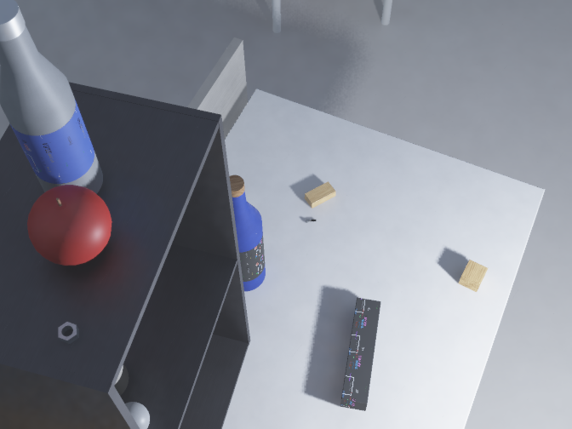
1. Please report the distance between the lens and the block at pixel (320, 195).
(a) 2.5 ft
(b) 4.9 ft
b
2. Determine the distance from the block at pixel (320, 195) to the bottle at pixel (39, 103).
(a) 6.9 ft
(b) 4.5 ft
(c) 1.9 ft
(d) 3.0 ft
d
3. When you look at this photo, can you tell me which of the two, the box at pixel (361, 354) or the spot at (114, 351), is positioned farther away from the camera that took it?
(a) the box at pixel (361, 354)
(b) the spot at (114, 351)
a
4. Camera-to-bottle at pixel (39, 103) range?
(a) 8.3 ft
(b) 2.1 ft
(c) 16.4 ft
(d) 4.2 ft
b
